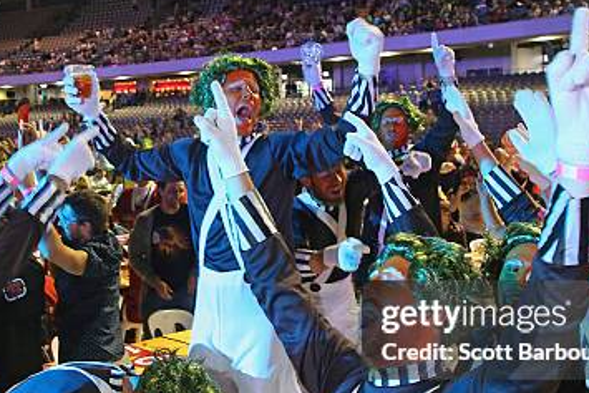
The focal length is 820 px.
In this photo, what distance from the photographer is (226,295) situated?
10.9ft

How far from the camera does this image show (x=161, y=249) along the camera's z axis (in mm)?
5966

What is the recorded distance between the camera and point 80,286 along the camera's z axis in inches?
158

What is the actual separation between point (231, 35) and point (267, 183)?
29699mm

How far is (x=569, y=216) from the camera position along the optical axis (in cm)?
146

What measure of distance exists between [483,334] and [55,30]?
135ft

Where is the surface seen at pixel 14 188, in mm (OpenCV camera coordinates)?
(-983, -29, 2851)

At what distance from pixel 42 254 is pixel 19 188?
3.80ft

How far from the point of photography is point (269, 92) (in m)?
3.69

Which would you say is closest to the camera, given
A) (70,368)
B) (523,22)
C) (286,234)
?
(70,368)

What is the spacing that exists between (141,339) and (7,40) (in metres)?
37.0

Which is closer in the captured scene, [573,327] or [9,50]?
[573,327]

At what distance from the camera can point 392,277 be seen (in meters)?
1.77

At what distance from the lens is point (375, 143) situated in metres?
2.87

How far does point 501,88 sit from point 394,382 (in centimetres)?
2124

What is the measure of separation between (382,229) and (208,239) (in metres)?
1.61

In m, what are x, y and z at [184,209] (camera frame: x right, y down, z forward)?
(-0.80, 0.10, 5.95)

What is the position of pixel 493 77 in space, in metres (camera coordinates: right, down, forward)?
(5.63, -3.37, 23.49)

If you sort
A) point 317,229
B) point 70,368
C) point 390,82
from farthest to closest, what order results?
point 390,82 > point 317,229 > point 70,368

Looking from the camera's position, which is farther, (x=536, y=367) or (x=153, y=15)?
(x=153, y=15)

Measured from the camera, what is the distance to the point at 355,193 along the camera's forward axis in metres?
5.08

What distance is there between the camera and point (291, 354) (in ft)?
6.41

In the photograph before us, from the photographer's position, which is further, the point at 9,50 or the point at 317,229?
the point at 9,50
